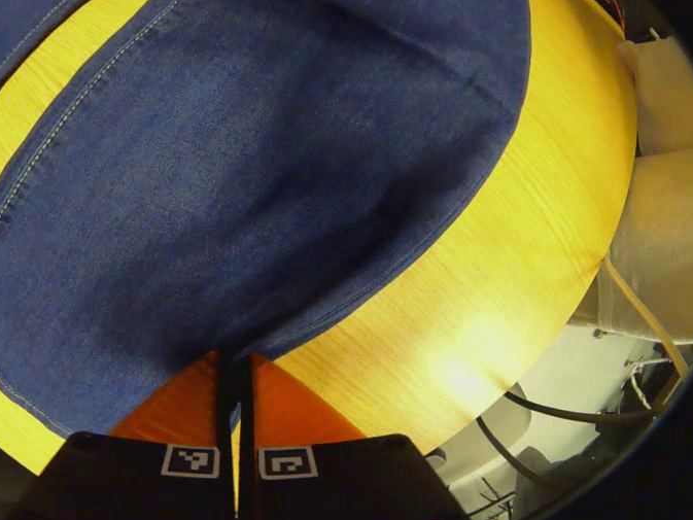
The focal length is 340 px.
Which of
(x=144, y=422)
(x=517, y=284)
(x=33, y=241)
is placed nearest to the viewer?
(x=144, y=422)

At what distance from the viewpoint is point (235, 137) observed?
0.12m

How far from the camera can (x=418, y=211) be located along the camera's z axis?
13.8 cm

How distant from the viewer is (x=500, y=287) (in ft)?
0.52

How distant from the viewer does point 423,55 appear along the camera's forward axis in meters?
0.13

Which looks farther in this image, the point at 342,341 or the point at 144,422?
the point at 342,341

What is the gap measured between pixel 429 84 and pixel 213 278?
14.2 cm

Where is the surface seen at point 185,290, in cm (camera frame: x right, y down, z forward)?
(-6.5, 1.6, 12.4)

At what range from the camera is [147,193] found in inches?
4.54

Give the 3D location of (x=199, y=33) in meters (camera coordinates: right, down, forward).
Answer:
(-0.060, -0.121, 0.108)

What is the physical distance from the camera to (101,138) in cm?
10.7

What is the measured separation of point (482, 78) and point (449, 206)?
0.273ft

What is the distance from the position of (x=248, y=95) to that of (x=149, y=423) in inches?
5.67

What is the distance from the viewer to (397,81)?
0.13 meters

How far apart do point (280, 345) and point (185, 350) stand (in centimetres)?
4.2

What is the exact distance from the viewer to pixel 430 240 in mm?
143

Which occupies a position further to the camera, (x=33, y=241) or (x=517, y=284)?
(x=517, y=284)

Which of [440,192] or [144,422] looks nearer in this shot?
[144,422]

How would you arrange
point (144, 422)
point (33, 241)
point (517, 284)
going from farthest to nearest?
point (517, 284) > point (33, 241) > point (144, 422)

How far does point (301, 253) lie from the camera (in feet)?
0.43

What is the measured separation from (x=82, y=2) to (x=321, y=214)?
0.694 feet

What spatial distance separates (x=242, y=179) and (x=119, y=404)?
14.0 cm

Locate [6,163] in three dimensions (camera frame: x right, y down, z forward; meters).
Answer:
(-0.175, -0.056, 0.096)
